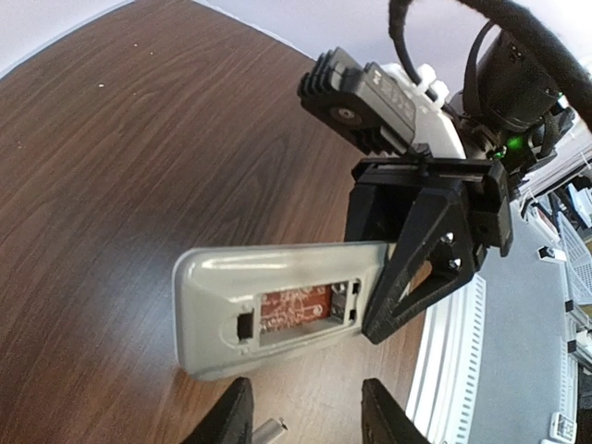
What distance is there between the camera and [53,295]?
0.220m

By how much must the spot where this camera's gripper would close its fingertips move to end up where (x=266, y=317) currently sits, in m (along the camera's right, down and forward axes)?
(-0.014, -0.022, 0.015)

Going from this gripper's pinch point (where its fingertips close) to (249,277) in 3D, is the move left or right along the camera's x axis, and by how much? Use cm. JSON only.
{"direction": "left", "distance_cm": 2.0}

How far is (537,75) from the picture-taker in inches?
4.84

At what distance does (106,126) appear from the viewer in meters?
0.313

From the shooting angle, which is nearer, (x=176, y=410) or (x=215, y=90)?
(x=176, y=410)

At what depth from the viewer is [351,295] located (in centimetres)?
13.4

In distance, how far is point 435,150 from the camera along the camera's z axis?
15.7cm

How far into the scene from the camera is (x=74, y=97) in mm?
308

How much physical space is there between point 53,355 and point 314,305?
250mm

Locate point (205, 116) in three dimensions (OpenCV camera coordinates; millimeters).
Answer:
(-130, -152, 380)

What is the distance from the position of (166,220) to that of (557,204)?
1.209 m

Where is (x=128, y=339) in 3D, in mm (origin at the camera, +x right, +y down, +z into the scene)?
(-157, 96, 237)

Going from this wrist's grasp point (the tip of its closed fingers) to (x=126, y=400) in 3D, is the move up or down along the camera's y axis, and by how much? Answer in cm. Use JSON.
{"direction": "down", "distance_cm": 9.3}

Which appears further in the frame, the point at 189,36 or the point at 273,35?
the point at 273,35

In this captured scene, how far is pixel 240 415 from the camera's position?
2.90 inches

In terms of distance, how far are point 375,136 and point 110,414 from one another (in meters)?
0.290

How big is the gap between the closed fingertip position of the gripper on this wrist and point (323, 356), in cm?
22.9

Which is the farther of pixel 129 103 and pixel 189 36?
pixel 189 36

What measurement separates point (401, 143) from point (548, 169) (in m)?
0.713

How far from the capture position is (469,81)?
168mm

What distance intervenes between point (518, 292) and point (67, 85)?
833mm

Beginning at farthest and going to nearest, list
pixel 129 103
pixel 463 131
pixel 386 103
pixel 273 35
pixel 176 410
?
1. pixel 273 35
2. pixel 129 103
3. pixel 176 410
4. pixel 463 131
5. pixel 386 103

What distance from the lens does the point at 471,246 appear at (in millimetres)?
157

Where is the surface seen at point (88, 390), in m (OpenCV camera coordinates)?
(-0.186, 0.138, 0.201)

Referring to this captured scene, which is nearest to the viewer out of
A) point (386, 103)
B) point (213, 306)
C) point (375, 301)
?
point (213, 306)

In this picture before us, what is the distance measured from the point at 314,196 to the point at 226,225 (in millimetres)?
123
